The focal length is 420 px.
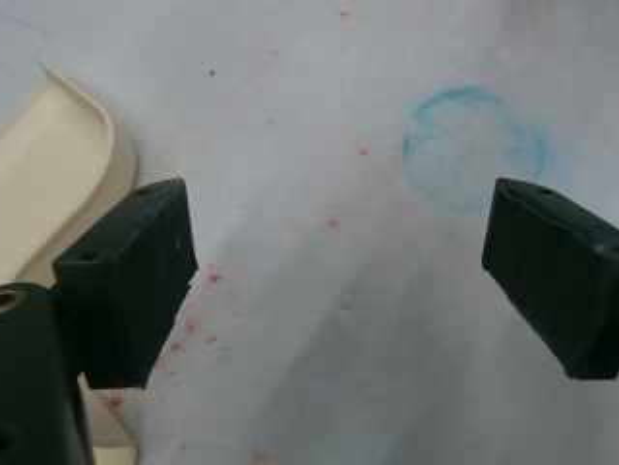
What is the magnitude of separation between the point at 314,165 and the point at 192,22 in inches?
4.40

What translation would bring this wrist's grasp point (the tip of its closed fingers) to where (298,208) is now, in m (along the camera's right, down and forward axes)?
(-0.010, -0.004, 0.041)

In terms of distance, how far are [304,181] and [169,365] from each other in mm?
78

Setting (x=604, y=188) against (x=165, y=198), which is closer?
(x=165, y=198)

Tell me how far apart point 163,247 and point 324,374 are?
6.2cm

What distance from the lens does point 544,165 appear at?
132 millimetres

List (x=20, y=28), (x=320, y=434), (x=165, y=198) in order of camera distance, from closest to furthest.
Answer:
(x=165, y=198) → (x=320, y=434) → (x=20, y=28)

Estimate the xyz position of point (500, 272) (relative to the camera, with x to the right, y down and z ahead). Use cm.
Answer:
(4.4, 0.9, 9.6)

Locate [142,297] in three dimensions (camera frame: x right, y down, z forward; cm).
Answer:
(-3.3, 1.3, 8.3)

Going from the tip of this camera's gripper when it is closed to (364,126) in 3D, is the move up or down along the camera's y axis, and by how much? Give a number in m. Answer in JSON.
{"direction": "up", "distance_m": 0.035}

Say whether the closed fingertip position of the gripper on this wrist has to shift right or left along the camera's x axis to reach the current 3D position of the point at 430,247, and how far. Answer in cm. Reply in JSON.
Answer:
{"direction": "right", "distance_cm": 3.1}

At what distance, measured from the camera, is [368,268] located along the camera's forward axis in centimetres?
13.4

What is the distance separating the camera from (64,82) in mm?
184

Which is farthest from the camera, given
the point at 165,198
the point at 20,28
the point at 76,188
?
the point at 20,28

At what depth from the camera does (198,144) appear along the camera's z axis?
0.174 m

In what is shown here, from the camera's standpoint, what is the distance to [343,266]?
13.6 cm

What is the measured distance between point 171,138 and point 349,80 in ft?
0.257

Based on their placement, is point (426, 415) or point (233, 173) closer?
point (426, 415)

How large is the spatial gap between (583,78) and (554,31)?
23mm

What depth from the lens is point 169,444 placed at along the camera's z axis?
0.421ft

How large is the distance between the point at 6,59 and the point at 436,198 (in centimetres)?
25.0

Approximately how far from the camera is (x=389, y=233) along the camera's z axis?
137mm

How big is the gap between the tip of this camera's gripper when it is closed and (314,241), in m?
0.036

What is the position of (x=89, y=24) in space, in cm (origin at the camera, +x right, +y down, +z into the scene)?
(-12.0, -11.3, 23.0)

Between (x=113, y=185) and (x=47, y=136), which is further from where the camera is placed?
(x=47, y=136)

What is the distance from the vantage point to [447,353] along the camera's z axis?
118 mm

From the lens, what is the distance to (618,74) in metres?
0.137
